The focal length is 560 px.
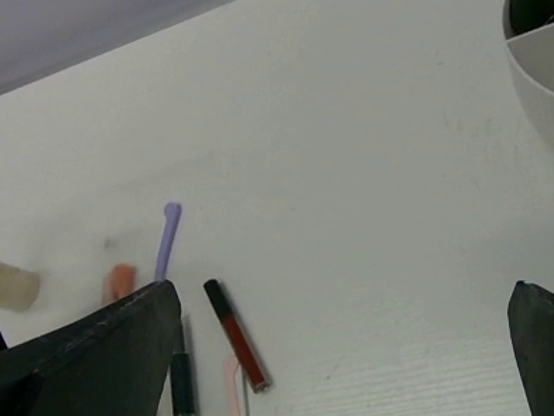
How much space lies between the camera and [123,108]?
63.2 cm

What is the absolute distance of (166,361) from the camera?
145 mm

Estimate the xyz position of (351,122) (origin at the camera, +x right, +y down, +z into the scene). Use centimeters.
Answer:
(6.4, -7.2, 47.1)

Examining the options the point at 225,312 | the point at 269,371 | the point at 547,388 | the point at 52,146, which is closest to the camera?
the point at 547,388

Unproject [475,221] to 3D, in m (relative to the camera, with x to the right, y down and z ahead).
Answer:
(0.141, 0.010, 0.382)

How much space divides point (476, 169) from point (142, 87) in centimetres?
39.0

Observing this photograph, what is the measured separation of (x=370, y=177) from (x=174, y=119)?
23.8 centimetres

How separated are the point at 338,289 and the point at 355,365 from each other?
5.8cm

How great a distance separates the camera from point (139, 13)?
69.3 cm

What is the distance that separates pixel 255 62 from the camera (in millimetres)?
557

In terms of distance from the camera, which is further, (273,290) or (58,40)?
(58,40)

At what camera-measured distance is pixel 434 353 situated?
36.2cm

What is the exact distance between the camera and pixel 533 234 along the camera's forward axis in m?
0.36

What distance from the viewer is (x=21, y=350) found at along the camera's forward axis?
0.331 feet

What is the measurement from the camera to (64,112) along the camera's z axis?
2.246 feet

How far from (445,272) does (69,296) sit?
365mm

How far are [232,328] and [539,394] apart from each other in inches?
13.35

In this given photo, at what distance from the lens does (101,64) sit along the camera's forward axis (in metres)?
0.69

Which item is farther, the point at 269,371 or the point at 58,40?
the point at 58,40

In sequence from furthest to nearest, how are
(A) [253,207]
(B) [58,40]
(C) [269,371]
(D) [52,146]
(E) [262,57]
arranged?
(B) [58,40] → (D) [52,146] → (E) [262,57] → (A) [253,207] → (C) [269,371]

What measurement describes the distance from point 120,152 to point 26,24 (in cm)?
25.0

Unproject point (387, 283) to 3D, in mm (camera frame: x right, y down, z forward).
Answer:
(81, 55, 398)
